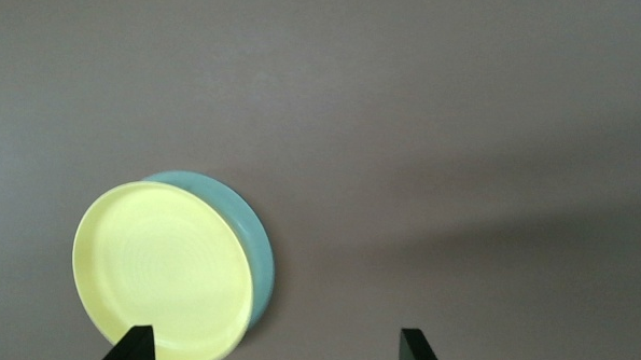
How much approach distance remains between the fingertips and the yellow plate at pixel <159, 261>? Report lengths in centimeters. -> 23.7
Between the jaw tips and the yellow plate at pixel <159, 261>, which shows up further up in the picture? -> the yellow plate at pixel <159, 261>
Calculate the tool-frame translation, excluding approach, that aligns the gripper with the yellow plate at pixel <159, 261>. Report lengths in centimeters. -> 13.2 to the left, then 4.0 down
